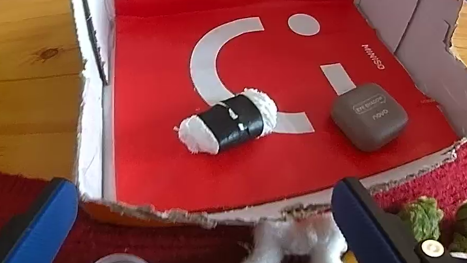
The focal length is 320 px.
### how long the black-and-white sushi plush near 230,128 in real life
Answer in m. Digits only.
0.063

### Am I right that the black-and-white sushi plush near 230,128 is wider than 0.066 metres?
no

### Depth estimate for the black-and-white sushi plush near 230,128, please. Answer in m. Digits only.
0.190

